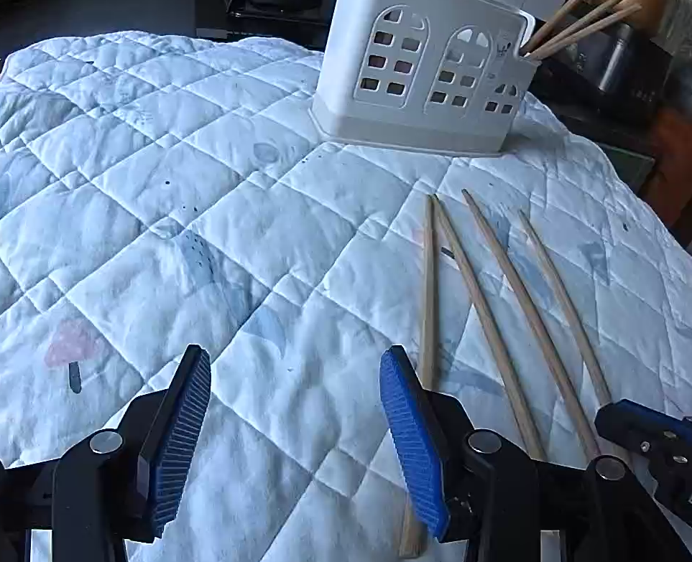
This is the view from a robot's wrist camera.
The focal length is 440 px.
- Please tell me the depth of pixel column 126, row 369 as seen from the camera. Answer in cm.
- That's 16.3 centimeters.
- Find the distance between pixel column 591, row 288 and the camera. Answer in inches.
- The camera is 11.6 inches from pixel column 591, row 288.
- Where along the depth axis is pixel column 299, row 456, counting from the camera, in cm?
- Approximately 16.0 centimeters.
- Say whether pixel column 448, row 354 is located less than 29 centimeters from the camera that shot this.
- Yes.
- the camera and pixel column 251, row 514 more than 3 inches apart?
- Yes.
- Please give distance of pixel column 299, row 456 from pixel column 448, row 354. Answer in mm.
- Around 93 millimeters, point to point.
